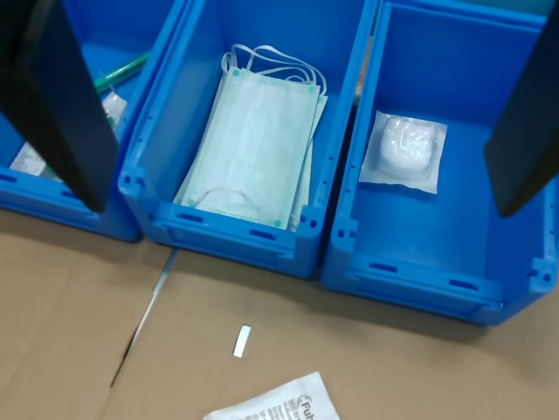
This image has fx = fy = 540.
Say which is nearer to the lens: pixel (24, 350) or pixel (87, 108).
=> Pixel (87, 108)
So which is further, pixel (415, 233) or pixel (336, 201)?
=> Pixel (415, 233)
Out of pixel (355, 266) and pixel (286, 180), which is closer in?
=> Pixel (355, 266)
What's the depth to pixel (167, 45) (cm)? No need to be exact.
=> 43 centimetres
What's the 3D distance pixel (167, 45) to pixel (336, 201) (cm)? No need to be exact.
=> 18 centimetres
Distance of pixel (415, 233) relative to pixel (87, 108) (cm)? No need to be exact.
=> 42 centimetres
